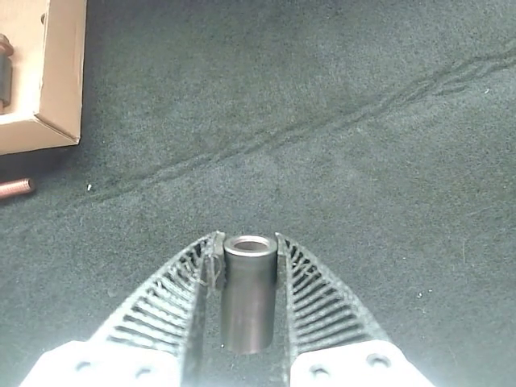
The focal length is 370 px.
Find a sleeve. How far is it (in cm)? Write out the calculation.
Location: (249, 297)
Edge pixels: (245, 353), (252, 235)
Size in the image = sqrt((252 - 245)**2 + (353 - 235)**2) = 118 px
Physical size ~ 4.0 cm
Distance = focal length * physical size / size in the image = 370 * 4.0 / 118 = 12.5 cm
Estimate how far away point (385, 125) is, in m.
0.214
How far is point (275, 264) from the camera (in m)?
0.122
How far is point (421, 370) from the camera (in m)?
0.181
